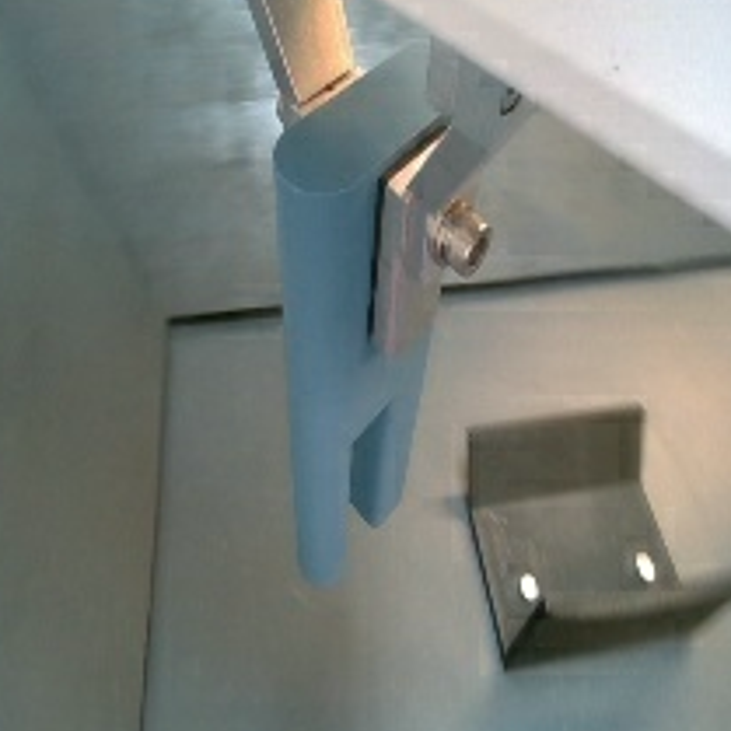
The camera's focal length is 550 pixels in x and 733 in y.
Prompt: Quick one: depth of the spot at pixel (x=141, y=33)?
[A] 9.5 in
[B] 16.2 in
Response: B

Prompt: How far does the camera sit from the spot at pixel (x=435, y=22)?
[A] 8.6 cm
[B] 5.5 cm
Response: A

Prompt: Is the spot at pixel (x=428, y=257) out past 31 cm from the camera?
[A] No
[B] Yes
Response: A

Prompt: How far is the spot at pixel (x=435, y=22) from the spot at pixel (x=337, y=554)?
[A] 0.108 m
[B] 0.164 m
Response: B

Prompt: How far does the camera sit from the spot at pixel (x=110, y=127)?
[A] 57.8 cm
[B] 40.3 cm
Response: B

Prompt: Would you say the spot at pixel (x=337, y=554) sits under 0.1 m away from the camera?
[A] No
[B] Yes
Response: A

